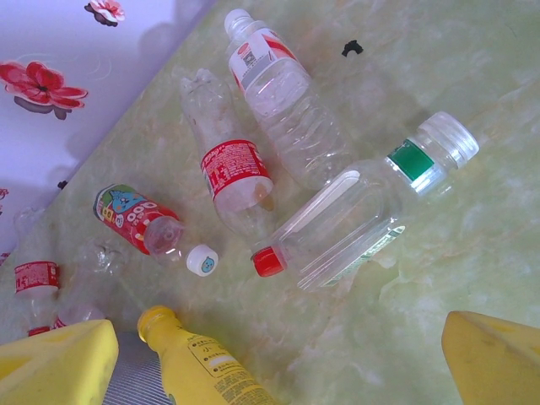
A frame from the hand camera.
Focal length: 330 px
the white cap near (201, 261) span across:
3.3 cm
the red cap near (267, 263) vs the colourful red label near (124, 210) closest:
the red cap
the white cap near (201, 261) z-depth:
34.1 cm
